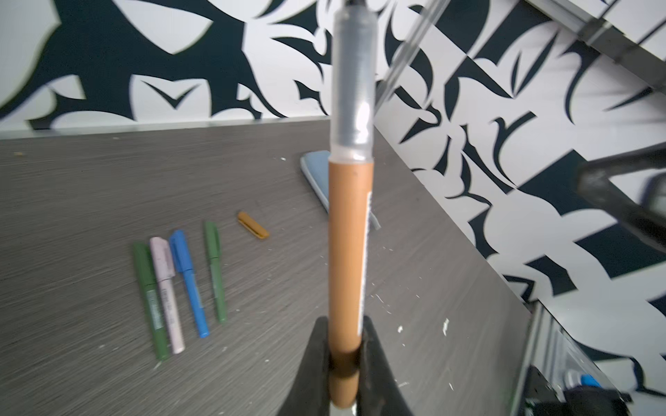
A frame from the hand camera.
Which is the more distant of the brown pen seen at column 348, row 252 and the spot at pixel column 523, row 176? Answer: the spot at pixel column 523, row 176
What's the depth to the spot at pixel column 485, row 221? Answer: 68.0 cm
The spot at pixel column 223, row 218 — depth? Answer: 37.5 cm
What is the depth value of the spot at pixel column 170, row 98? Answer: 42.5 cm
distance camera the spot at pixel column 543, row 28 Answer: 50.5 cm
For the log: distance between the spot at pixel column 485, row 221 and the brown pen seen at column 348, row 252? Answer: 74.8 cm
Which is closer: the spot at pixel column 217, row 384, the spot at pixel column 425, row 182? Answer: the spot at pixel column 217, row 384
